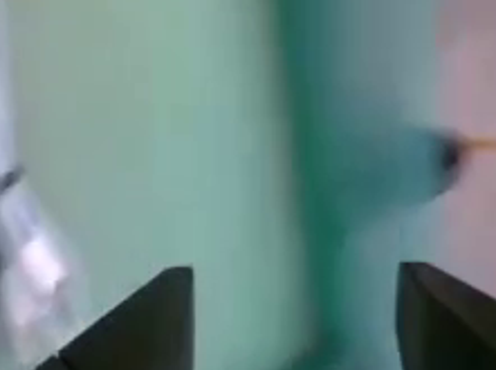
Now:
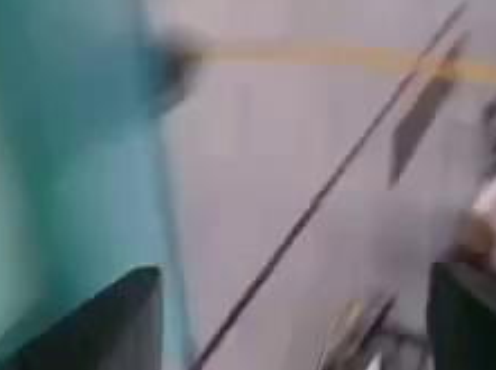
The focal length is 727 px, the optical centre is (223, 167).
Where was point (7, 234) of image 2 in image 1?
[288, 284]
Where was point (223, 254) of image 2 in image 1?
hidden
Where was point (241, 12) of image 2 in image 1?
out of view
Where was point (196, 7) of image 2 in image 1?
[451, 100]
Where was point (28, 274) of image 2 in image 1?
[299, 321]
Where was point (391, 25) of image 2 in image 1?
out of view
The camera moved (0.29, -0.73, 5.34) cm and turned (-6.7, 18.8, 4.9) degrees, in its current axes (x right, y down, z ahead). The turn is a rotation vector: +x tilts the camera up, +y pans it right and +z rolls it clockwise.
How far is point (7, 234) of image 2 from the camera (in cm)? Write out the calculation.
Match in image 1: (288, 284)
Lens distortion: small
With the camera's turn undone = (288, 284) rotated by (6.7, -18.8, -4.9) degrees = (53, 203)
Parallax in x = 53 - 7 = 46 px
Pixels from centre = 53 - 223 = -170 px
Depth = (focal length * move right - pixels from centre * move ahead) / parallax = (727 * 0.29 - (-170) * 5.34) / 46 = (210.83 - (-907.8)) / 46 = 1118.63 / 46 = 24.3 cm
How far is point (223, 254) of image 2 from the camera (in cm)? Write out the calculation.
Match in image 1: hidden, so can't triangulate
Depth ≈ 227.2 cm
